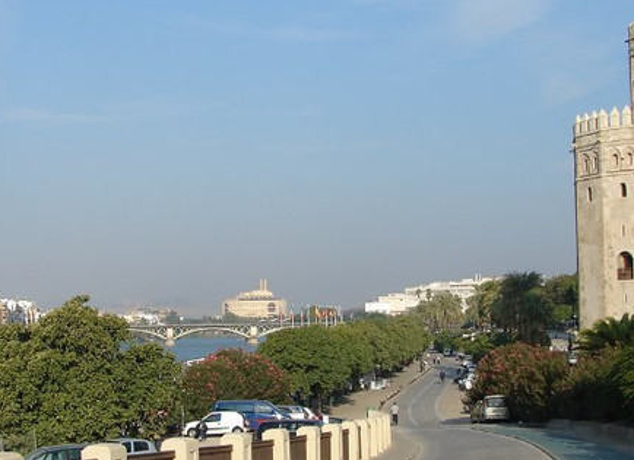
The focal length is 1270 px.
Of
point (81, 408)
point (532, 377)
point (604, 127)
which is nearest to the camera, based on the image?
point (81, 408)

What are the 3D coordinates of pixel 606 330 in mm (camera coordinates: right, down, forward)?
(11283, 3922, 49196)

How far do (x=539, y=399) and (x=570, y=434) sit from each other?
8.47 metres

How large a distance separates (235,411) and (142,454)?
60.5 ft

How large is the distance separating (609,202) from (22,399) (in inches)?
1358

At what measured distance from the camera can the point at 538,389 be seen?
54577 millimetres

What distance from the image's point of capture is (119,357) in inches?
1944

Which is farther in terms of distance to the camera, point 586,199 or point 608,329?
point 586,199

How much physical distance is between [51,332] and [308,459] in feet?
84.8

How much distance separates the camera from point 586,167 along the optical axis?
68.9m

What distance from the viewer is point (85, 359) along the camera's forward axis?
158 feet

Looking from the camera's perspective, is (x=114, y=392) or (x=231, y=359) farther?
(x=231, y=359)

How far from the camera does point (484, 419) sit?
59.7 m

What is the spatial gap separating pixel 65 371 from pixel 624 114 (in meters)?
34.3

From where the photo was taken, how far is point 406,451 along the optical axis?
3456 cm

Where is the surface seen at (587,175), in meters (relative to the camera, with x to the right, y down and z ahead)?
(14.80, -2.95, 68.86)

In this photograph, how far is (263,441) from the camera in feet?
72.1

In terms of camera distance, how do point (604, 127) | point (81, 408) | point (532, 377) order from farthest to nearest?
point (604, 127), point (532, 377), point (81, 408)

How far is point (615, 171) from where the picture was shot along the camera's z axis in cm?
6727

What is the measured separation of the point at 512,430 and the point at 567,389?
109 inches

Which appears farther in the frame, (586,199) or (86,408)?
(586,199)

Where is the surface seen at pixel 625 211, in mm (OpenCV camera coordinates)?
(16399, -1006, 66944)

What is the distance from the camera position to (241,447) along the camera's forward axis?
20.1 meters
